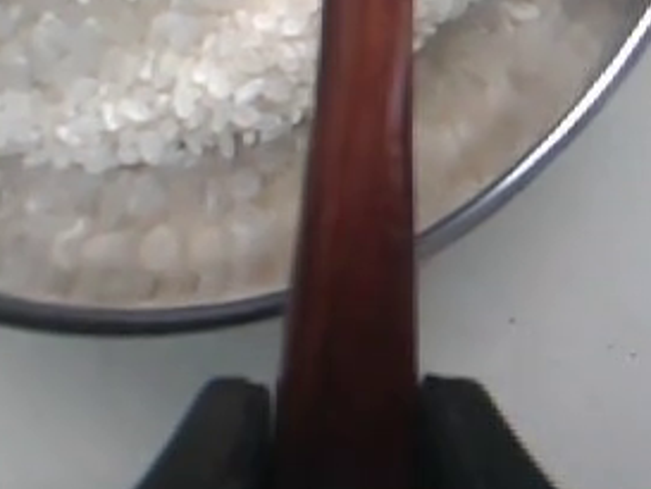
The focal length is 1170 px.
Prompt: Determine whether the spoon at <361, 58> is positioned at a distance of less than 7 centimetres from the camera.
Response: no

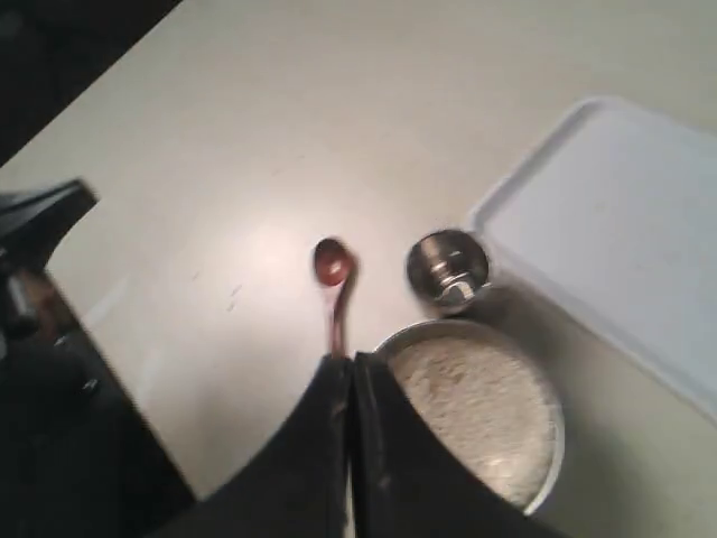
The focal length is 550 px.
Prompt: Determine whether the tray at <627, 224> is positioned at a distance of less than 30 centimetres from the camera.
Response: no

